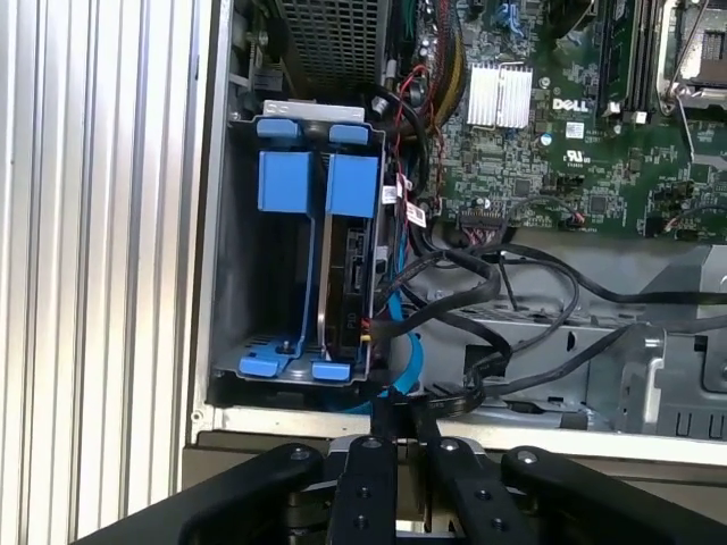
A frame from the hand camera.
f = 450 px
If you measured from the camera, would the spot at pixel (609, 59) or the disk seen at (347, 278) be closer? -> The disk seen at (347, 278)
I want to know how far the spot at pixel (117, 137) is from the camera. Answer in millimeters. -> 344 mm
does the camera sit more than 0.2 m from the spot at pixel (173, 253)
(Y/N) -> Y
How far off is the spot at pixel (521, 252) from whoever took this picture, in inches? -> 13.2 in
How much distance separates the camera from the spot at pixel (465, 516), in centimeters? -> 7.7 cm
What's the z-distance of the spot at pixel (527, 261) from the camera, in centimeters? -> 34.7 cm
